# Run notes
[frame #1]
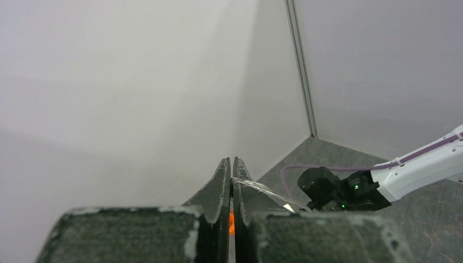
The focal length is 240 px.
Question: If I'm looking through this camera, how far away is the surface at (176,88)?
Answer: 77.6 cm.

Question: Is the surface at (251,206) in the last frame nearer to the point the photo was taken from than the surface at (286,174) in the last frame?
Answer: yes

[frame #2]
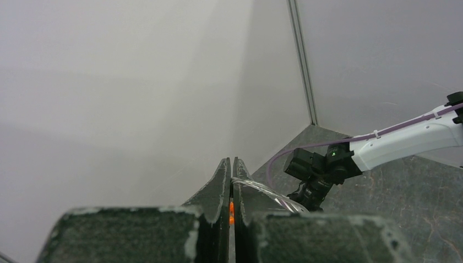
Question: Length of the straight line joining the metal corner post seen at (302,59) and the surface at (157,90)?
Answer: Roughly 66.1 cm in a straight line.

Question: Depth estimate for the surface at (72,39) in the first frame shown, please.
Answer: It's about 59.3 cm away.

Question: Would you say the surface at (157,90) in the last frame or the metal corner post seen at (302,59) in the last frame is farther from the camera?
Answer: The metal corner post seen at (302,59) in the last frame is the farther one.

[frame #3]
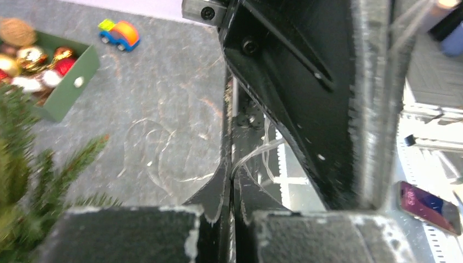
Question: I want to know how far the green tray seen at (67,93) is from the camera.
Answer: About 51.3 cm from the camera.

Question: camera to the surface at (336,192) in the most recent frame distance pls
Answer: I'd estimate 6.4 cm.

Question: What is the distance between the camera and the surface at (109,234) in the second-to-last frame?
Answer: It's 3.1 cm away.

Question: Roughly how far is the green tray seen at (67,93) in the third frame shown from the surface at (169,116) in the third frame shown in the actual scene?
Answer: approx 21.8 cm

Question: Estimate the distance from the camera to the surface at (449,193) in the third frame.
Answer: Close to 61.7 cm.

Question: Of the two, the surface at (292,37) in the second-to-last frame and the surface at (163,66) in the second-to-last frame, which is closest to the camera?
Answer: Pretty sure it's the surface at (163,66) in the second-to-last frame.

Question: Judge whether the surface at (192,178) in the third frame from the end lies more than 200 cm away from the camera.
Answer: no

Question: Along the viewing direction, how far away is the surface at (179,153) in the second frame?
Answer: 84.0 cm.

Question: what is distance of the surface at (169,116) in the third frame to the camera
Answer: The surface at (169,116) in the third frame sits about 57.3 cm away.

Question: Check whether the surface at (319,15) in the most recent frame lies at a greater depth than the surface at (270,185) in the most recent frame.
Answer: no

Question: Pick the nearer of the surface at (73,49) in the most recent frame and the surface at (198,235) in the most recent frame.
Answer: The surface at (198,235) in the most recent frame is the nearer one.

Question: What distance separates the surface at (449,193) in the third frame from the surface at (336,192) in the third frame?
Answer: Estimated: 79.3 cm.

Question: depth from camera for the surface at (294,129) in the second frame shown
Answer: Its depth is about 117.1 cm.

